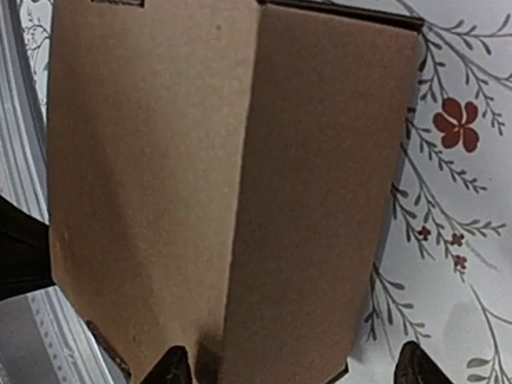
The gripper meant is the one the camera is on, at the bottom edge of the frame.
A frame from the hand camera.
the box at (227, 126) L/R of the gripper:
left
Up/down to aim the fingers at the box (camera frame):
up
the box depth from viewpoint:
0.079 m
